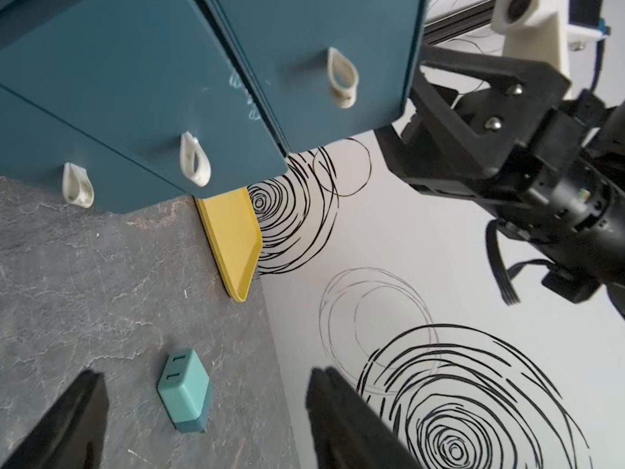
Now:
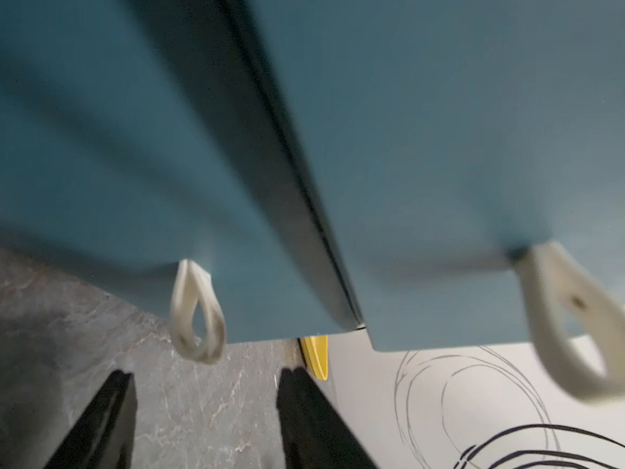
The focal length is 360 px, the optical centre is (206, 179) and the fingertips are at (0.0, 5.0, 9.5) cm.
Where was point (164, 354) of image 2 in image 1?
[70, 252]
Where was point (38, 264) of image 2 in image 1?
out of view
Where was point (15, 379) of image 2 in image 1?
out of view
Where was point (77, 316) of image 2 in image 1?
[3, 221]
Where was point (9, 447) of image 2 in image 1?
out of view
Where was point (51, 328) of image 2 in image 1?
out of view
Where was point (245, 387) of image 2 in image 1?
[149, 289]
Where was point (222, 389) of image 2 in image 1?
[125, 284]
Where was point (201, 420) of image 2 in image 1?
[103, 296]
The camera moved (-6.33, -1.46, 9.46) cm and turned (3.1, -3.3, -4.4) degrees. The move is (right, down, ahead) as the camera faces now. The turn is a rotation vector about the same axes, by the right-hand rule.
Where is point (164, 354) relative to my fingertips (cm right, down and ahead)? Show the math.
Same point in image 1: (70, 252)
Lens distortion: small
Without the rotation = (70, 252) rotated by (-3.1, 3.3, 4.4) degrees = (86, 261)
Shift in y = 261 - 354 = -93 px
Pixels from centre = 261 - 179 = 82 px
Depth = (focal length * move down - pixels from centre * move ahead) / shift = (360 * (-1.46) - 82 * 9.46) / (-93) = (-525.6 - 775.72) / (-93) = -1301.32 / (-93) = 14.0 cm
Right of the camera: about -1.6 cm
Down from the camera: about 6.4 cm
Offset = (right, down, depth) - fingertips = (-1.6, 6.4, 14.0) - (0.0, 5.0, 9.5) = (-1.6, 1.4, 4.5) cm
If I closed now, would that point be between the fingertips? no
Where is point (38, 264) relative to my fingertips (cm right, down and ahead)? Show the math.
Same point in image 1: out of view, so can't triangulate
Depth: about 9.9 cm
Right of the camera = (x - centre x) * depth / focal length = (38 - 206) * 9.9 / 360 = -4.6 cm
Down from the camera = (y - centre y) * depth / focal length = (264 - 179) * 9.9 / 360 = 2.3 cm
Offset = (right, down, depth) - fingertips = (-4.6, 2.3, 9.9) - (0.0, 5.0, 9.5) = (-4.6, -2.7, 0.4) cm
If I closed now, would that point be between the fingertips? no
